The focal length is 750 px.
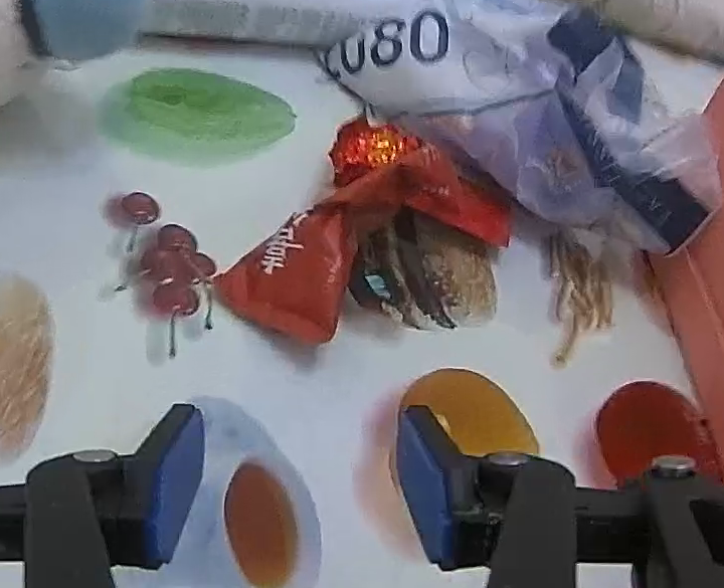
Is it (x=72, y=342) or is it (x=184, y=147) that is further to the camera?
(x=184, y=147)

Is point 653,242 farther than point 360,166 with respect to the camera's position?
Yes

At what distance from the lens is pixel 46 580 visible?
68mm

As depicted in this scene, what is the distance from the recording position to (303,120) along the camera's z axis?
40.9 cm

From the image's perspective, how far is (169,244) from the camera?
1.054 ft

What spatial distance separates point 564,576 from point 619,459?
0.275 m

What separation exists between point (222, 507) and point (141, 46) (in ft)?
0.917

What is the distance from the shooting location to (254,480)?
26.5 cm

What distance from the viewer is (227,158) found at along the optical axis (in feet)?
1.210

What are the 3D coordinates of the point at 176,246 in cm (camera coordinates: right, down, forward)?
(-8.1, -2.0, 32.2)

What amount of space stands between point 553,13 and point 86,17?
23.7 centimetres

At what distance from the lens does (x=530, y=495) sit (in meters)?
0.094

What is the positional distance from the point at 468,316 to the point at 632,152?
12.5cm

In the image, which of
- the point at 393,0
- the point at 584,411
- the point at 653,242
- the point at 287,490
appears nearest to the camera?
the point at 287,490

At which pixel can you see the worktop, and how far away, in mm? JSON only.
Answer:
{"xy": [1, 179], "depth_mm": 312}

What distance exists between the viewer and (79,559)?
0.073 meters

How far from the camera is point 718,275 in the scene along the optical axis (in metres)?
0.372

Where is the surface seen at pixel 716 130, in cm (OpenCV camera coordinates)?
(20.4, -9.0, 38.9)
